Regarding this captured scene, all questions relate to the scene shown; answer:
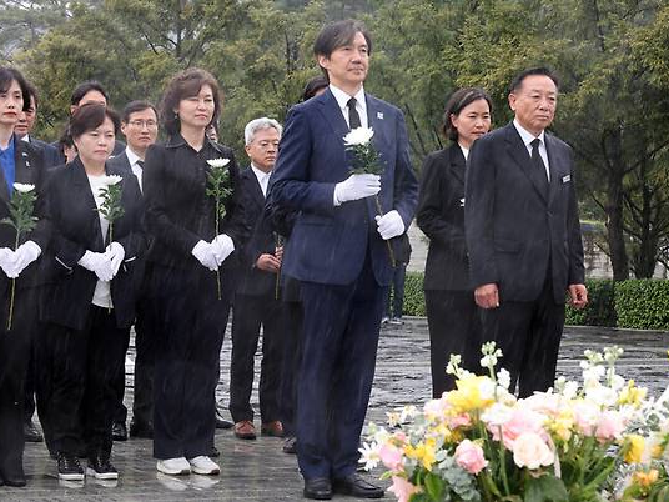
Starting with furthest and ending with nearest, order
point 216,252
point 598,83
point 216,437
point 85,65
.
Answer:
point 85,65 > point 598,83 > point 216,437 > point 216,252

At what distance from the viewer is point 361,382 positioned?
567 inches

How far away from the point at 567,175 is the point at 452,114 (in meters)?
2.14

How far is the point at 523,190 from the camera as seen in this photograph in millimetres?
14431

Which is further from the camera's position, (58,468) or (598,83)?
(598,83)

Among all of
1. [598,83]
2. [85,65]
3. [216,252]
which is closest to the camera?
[216,252]

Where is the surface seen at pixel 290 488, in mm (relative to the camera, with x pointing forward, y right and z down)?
(14482, -229, 1231)

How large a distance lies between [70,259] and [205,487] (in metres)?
1.46

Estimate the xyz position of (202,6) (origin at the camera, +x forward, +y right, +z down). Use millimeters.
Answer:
(63083, -2970, -5503)

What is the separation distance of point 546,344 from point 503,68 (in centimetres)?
3383

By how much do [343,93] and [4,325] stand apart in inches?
84.6

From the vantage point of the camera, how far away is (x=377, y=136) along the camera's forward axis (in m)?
14.4

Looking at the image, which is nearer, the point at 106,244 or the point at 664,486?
the point at 664,486

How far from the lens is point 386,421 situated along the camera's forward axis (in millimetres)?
19602

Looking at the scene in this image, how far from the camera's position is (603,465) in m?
8.60

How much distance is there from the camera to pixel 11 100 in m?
14.9

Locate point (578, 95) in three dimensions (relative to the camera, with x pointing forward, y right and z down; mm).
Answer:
(47250, 4126, -2628)

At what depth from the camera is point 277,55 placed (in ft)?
207

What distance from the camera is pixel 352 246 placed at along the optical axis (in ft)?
46.0

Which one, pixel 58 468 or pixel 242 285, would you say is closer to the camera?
pixel 58 468

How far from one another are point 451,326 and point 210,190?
1866 millimetres

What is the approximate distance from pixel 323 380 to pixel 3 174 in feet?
6.75

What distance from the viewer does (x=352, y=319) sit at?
14.4 m
